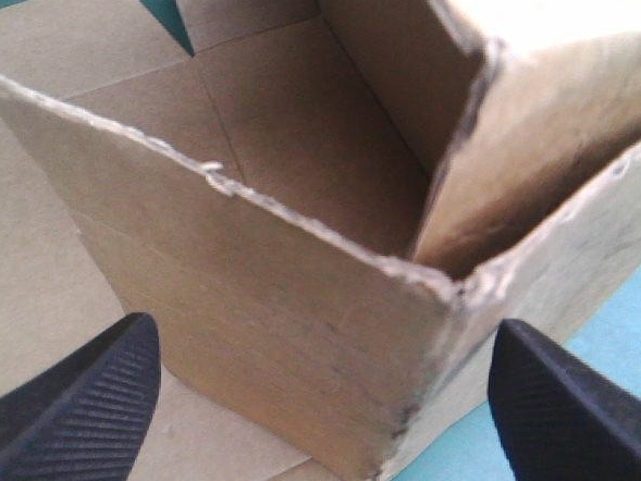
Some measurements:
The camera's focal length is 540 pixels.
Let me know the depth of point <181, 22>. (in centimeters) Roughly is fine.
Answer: 37
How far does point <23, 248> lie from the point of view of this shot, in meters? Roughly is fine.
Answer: 0.29
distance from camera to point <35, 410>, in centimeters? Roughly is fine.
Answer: 8
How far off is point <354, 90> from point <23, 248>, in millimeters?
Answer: 209
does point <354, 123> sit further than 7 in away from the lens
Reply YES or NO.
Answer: YES
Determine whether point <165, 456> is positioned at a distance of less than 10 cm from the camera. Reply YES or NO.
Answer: NO
